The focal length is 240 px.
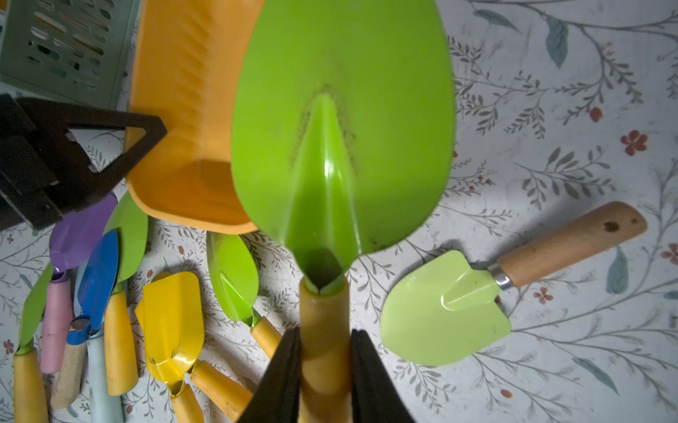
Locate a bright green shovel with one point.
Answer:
(341, 128)

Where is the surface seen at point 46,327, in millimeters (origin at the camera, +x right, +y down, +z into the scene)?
(-316, 126, 265)

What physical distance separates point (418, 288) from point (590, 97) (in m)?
0.19

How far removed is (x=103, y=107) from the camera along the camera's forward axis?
27.4cm

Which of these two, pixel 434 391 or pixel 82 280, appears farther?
pixel 82 280

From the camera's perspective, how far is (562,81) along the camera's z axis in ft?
0.62

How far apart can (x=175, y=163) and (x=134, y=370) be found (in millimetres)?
219

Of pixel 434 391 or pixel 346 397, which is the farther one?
pixel 434 391

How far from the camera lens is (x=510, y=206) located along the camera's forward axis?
0.644ft

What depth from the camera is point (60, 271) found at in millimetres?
270

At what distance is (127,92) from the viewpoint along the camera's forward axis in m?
0.28

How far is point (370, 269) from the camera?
219 mm

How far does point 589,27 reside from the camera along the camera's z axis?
7.32 inches

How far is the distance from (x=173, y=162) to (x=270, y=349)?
0.604ft

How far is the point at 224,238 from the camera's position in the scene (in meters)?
0.23

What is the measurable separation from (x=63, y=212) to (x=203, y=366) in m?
0.17

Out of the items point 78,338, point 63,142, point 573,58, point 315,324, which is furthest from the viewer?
point 78,338

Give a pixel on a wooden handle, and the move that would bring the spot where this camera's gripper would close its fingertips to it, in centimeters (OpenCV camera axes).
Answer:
(571, 244), offset (16.8, -2.7, 6.9)

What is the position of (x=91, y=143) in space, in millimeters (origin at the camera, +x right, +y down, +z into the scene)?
(-291, -73, 292)
